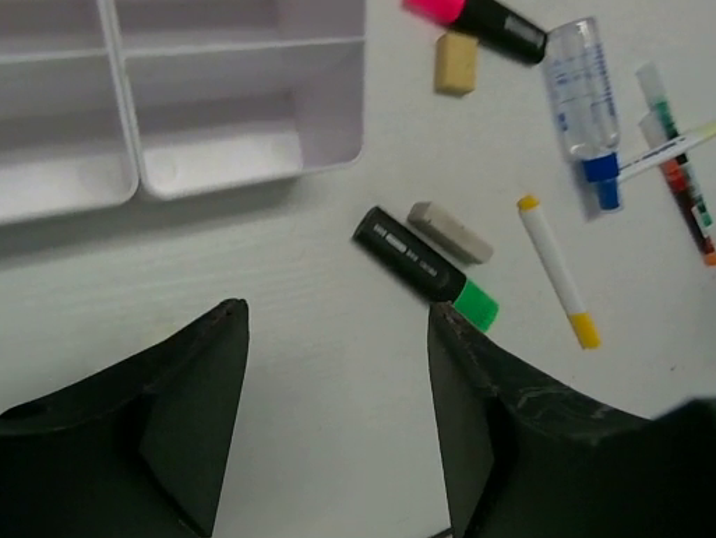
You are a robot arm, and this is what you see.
- I need the actual distance from the yellow-capped pen at [540, 232] to the pale eraser at [429, 217], not the on-screen one.
- Approximately 0.097 m
- Need depth of the yellowish eraser at [457, 49] from the camera.
- Approximately 0.331 m
- Please estimate the real-world length of the yellowish eraser at [457, 49], taking its longest visible dimension.
- Approximately 0.036 m
